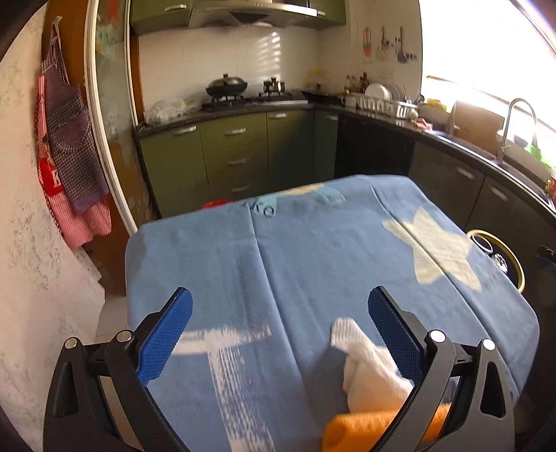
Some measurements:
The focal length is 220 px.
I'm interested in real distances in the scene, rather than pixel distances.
How far does the point at (x=214, y=197) sit from the point at (x=193, y=301)? Reply in plain English. Answer: Around 1365 mm.
Measure how far the point at (x=218, y=176) and the point at (x=423, y=163) are from each other. Reply in plain English. Answer: I get 1276 mm.
At what distance from the camera does the point at (x=150, y=181) appear? Reply in plain English. Answer: About 1254 mm from the camera.
How much extra distance from the camera does the point at (x=352, y=214) have compared with the point at (x=246, y=393)? Reply in plain English. Answer: Looks like 226 mm.
Length of the straight line joining the point at (x=352, y=214) and the point at (x=246, y=393)? Reply in plain English. Answer: 335 mm
How far is the point at (x=193, y=301) from where the picture was taken? Reply in plain English. Answer: Depth: 248 mm.
What's the depth of the point at (x=218, y=176) in this frame? Reply in plain English. Answer: Estimated at 1461 mm.
